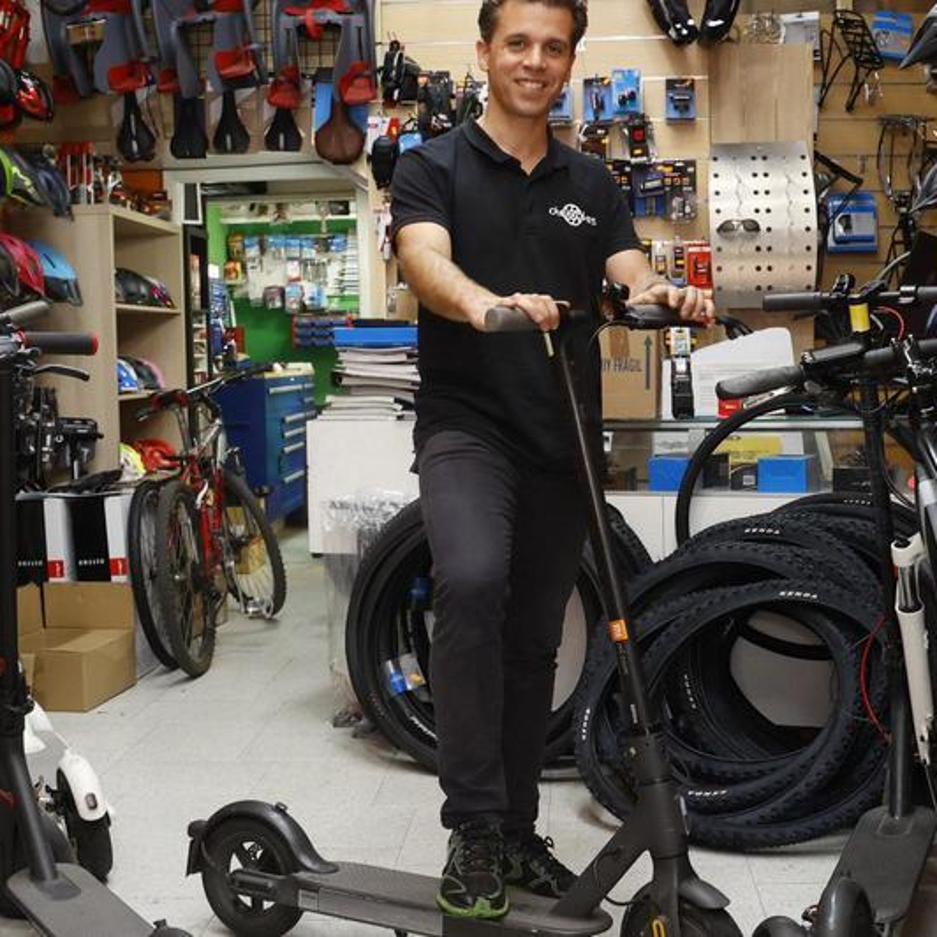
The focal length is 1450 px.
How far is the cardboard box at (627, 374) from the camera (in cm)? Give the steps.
Edge pixels: (629, 329), (633, 421)
True size ≈ 33.1 cm
Size in the image = √((633 − 629)² + (421 − 329)²) = 92 px
Distance from the camera = focal length × true size / size in the image = 1450 × 33.1 / 92 = 521.7 cm
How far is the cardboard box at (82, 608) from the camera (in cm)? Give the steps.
Edge pixels: (40, 605), (134, 605)
True size ≈ 32.8 cm
Size in the image = 134 − 40 = 94 px
Distance from the camera = focal length × true size / size in the image = 1450 × 32.8 / 94 = 506.0 cm
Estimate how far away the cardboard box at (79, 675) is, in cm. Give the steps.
Edge pixels: (33, 671), (137, 671)
True size ≈ 33.7 cm
Size in the image = 137 − 33 = 104 px
Distance from the camera = focal length × true size / size in the image = 1450 × 33.7 / 104 = 469.9 cm
